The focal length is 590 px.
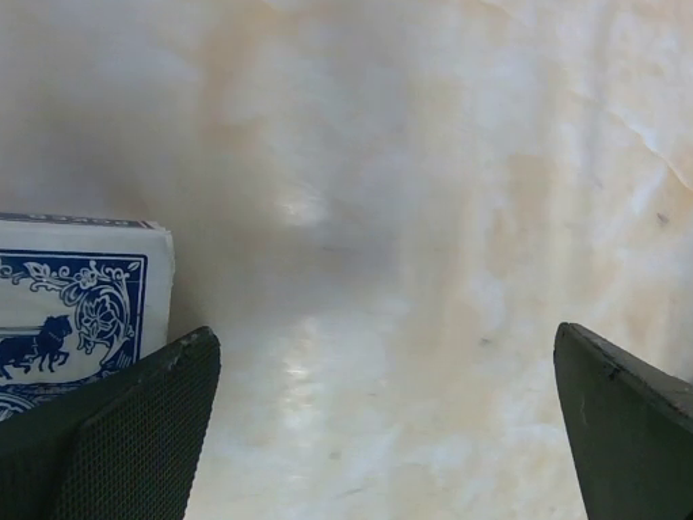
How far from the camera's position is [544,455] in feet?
0.751

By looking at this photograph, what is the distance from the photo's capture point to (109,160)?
5.28 inches

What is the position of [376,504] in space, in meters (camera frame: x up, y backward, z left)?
(-0.080, -0.191, -0.010)

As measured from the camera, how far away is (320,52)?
5.95 inches

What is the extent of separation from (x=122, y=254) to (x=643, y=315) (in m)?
0.210

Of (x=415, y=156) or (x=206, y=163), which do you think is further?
(x=415, y=156)

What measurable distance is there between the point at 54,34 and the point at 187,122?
31 mm

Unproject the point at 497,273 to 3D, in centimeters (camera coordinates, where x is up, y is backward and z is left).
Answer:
(-0.5, -19.6, -5.1)

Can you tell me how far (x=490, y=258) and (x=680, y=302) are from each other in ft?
0.390

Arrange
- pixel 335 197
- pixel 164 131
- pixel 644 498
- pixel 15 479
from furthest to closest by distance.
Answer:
pixel 335 197 → pixel 164 131 → pixel 644 498 → pixel 15 479

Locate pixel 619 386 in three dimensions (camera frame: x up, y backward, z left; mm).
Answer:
(-23, -104, -50)

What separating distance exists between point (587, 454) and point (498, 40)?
0.400 feet

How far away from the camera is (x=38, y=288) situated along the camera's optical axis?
11.5 cm

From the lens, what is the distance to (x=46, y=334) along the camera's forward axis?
0.117m

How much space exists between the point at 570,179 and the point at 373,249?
0.082m

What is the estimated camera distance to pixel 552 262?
0.681 feet

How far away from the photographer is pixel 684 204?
23.8 centimetres

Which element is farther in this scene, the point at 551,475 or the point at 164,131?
the point at 551,475

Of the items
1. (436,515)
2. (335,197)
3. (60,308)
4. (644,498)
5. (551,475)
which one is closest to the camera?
(644,498)

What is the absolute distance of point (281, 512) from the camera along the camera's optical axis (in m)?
0.176

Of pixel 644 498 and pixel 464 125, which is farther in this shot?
pixel 464 125

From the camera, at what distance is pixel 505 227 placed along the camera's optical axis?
194 millimetres

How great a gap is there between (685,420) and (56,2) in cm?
14.0
